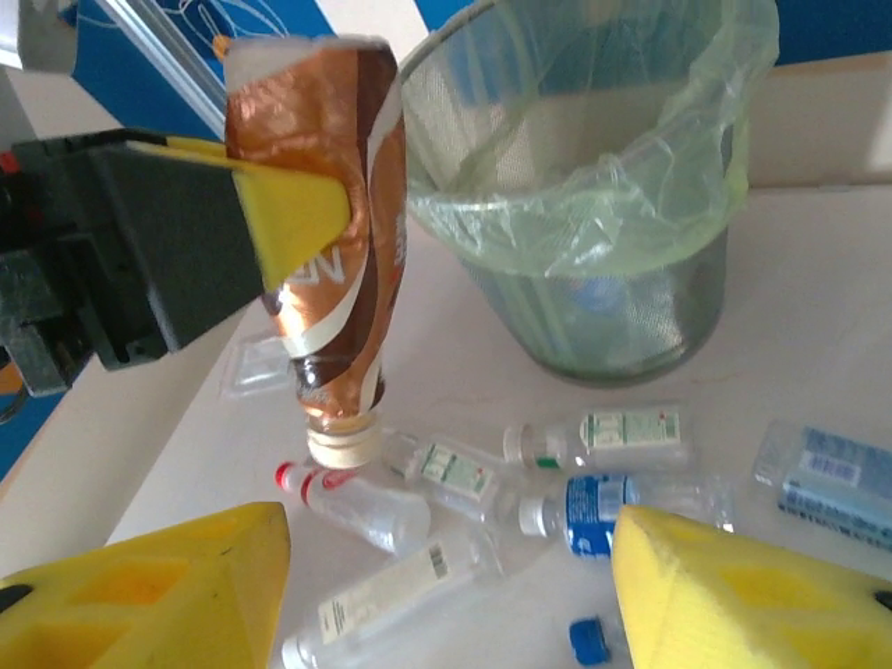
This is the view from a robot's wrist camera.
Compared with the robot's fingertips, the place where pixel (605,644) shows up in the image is lower.
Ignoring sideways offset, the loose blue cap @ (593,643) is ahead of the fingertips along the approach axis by 17.8 cm.
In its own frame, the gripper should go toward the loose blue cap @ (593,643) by 10.3 cm right and 29.7 cm down.
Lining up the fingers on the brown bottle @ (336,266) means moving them 3.9 cm left and 0.9 cm up.
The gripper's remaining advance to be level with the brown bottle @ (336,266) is 10.8 cm.
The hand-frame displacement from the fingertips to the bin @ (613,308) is 12.5 cm right, 9.8 cm down and 31.4 cm forward.
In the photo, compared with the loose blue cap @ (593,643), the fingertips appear higher.
